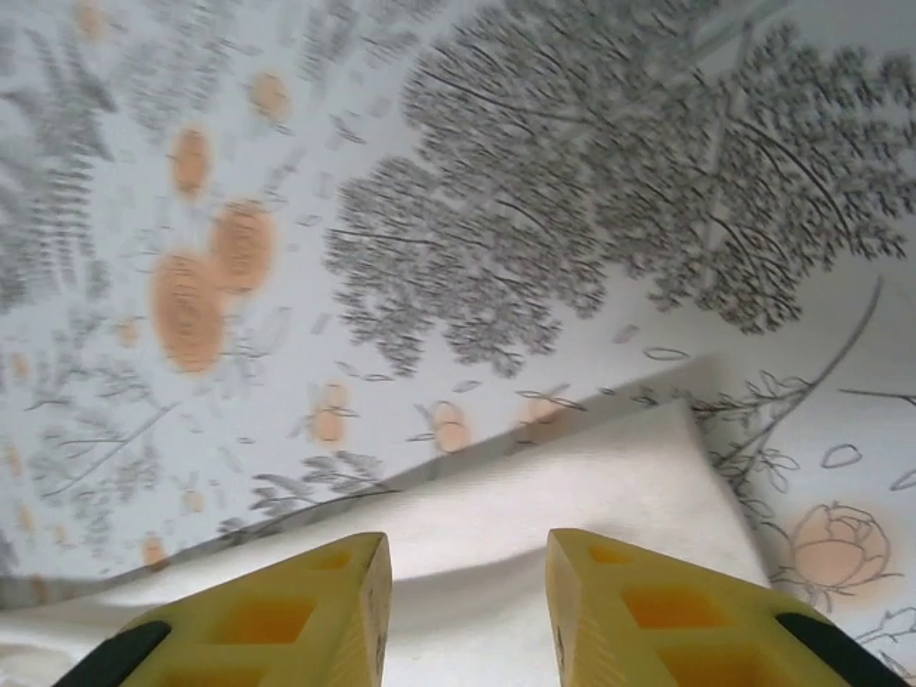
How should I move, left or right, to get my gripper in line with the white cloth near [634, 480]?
Right.
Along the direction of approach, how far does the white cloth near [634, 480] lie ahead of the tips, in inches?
Approx. 1.4in.
